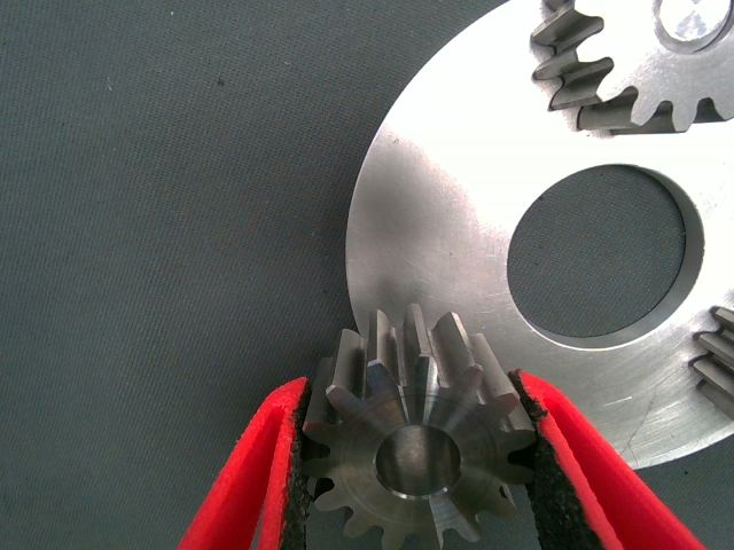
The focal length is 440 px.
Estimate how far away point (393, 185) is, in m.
0.11
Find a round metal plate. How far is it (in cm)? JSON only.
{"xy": [446, 218], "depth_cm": 11.0}
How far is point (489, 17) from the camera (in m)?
0.10
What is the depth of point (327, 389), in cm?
7.7
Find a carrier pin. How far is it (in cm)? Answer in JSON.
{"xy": [694, 17], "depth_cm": 7.3}
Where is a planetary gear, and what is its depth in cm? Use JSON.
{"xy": [419, 458], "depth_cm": 8.0}
